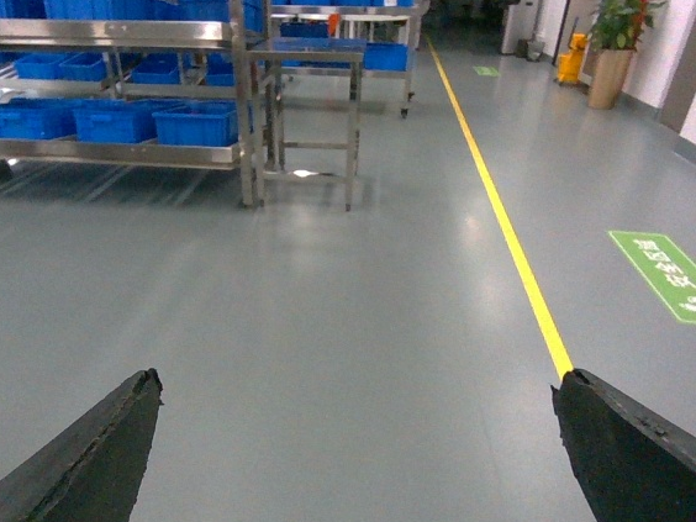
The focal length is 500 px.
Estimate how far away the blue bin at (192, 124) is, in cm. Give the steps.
Actual span ~ 38.0 cm
Opposite edges: (156, 124), (236, 124)
Span in the image = 236 - 156 = 80 px
Distance from the camera = focal length * actual span / span in the image = 500 * 38.0 / 80 = 237.5 cm
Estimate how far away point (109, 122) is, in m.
2.430
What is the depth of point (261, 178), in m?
2.579
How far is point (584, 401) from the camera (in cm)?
9.1
